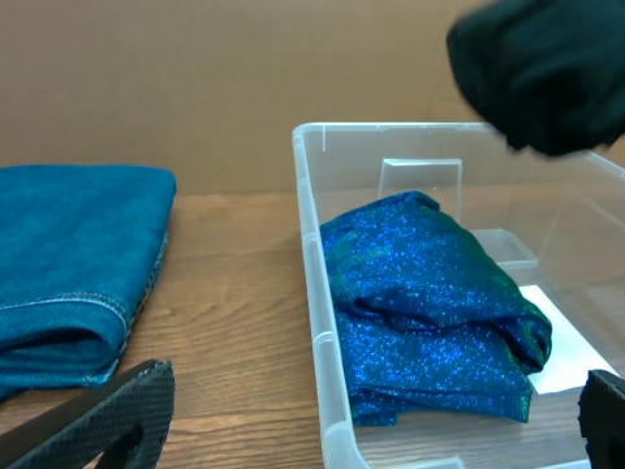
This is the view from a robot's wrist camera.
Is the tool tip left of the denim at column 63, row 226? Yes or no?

No

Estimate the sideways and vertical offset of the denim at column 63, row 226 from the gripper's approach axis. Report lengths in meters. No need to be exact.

left 0.29, down 0.09

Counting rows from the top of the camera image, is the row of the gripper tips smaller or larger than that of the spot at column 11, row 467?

Smaller

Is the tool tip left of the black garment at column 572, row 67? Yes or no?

Yes

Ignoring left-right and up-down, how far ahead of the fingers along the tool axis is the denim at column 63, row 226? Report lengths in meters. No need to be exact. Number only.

0.28

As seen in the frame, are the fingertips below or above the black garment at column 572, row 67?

Below

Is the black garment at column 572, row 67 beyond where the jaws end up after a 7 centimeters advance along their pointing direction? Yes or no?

Yes

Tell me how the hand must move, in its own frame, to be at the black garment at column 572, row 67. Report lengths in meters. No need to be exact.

right 0.10, up 0.05, forward 0.17

